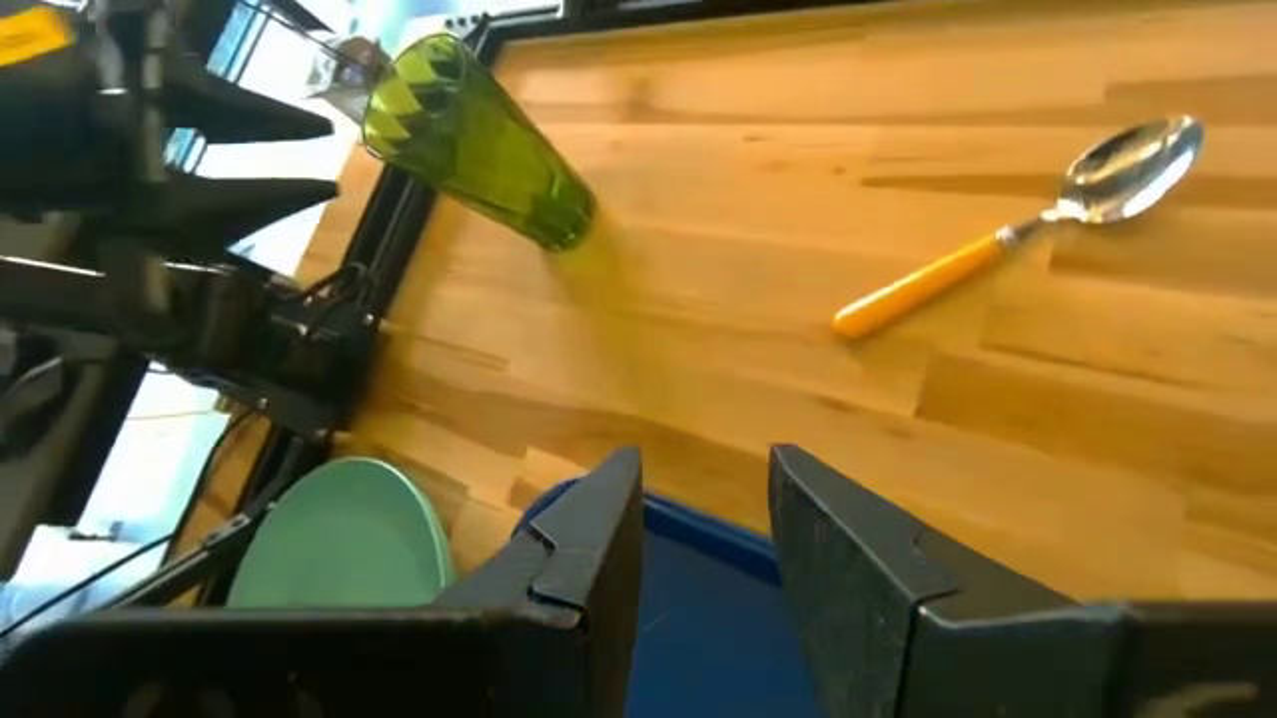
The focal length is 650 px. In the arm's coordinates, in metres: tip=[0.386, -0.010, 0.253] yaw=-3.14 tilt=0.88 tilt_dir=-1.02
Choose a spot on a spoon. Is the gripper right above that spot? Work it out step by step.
Spoon: at (1018, 230)
Going straight down, the gripper lands at: (956, 560)
Gap right in the image ~ 0.056 m
Gap up in the image ~ 0.169 m
Image right, in the arm's axes = (cos(yaw), sin(yaw)) = (cos(-3.14), sin(-3.14)) = (-1.000, -0.002)
Image up, in the arm's axes = (-sin(yaw), cos(yaw)) = (0.002, -1.000)
Move = gap right * image right + gap up * image up = 0.056 * (-1.000, -0.002) + 0.169 * (0.002, -1.000) = (-0.056, -0.169) m
Target = tip + move = (0.386, -0.010) + (-0.056, -0.169) = (0.330, -0.179) m
Distance to move = sqrt((-0.056)**2 + (-0.169)**2) = 0.178 m
Lined up (within 0.02 m)? 0.178 >= 0.02, so no
